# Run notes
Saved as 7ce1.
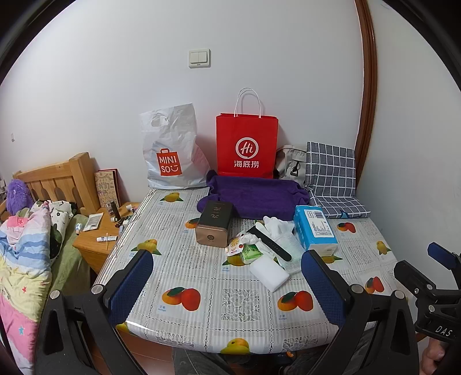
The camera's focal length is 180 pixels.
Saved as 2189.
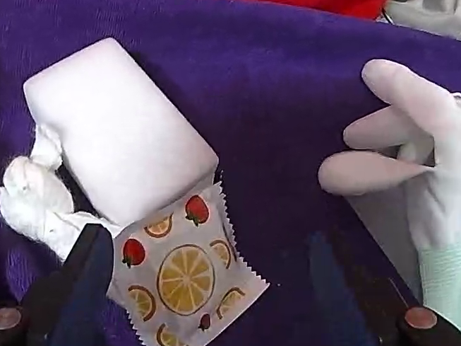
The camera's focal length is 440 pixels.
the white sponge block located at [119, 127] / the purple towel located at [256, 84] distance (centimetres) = 9.4
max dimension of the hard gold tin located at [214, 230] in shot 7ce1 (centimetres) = 13.1
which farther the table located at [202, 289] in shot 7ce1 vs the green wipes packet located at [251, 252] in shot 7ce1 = green wipes packet
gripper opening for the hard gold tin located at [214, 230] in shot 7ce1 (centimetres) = 8.2
